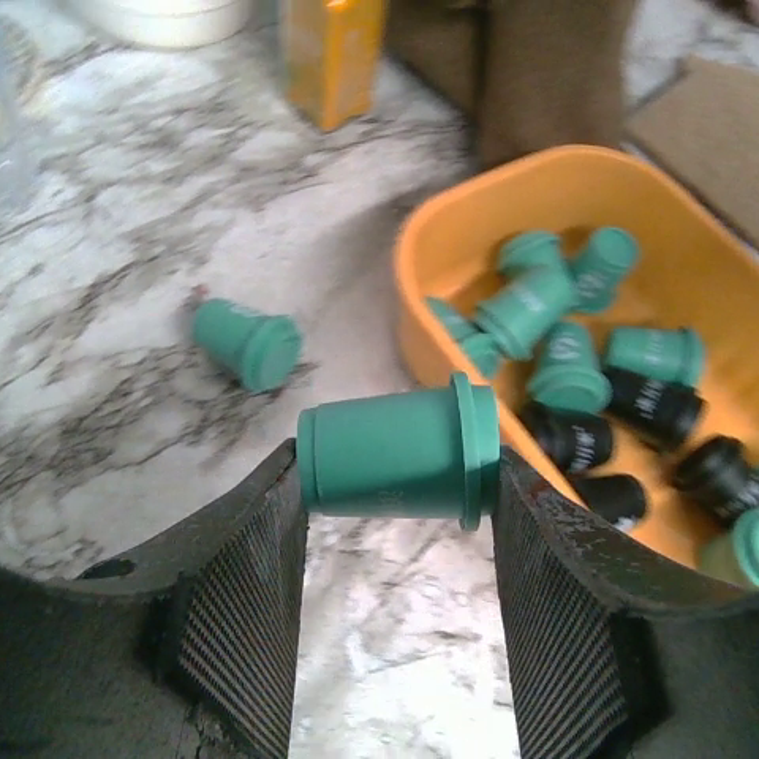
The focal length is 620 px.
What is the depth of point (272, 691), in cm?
9.9
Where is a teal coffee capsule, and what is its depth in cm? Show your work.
Position in the image: (388, 456)
Opposite edges: (298, 451), (498, 451)
Size in the image = 498 - 298 = 200 px
Actual size: about 4.3 cm
Depth = focal length * actual size / size in the image = 620 * 4.3 / 200 = 13.3 cm
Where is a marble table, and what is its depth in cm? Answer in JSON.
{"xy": [95, 427], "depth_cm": 26.7}
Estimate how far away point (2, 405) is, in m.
0.265
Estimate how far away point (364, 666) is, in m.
0.242
